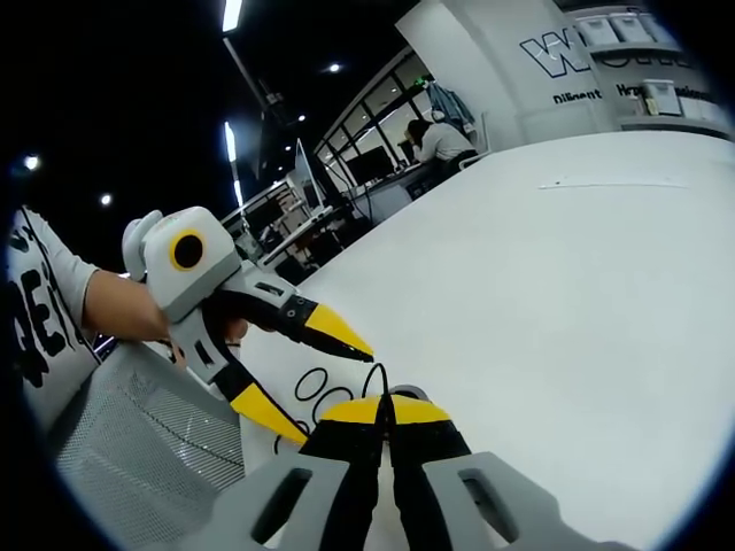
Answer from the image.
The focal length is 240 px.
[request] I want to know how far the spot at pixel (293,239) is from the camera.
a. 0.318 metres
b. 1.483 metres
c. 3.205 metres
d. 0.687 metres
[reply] d
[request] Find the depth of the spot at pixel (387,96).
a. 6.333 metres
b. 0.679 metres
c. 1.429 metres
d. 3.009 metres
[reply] d
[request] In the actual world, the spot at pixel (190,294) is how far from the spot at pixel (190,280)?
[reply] 0.011 metres
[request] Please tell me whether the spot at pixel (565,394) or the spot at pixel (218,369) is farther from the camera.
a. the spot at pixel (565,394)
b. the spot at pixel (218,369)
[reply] b
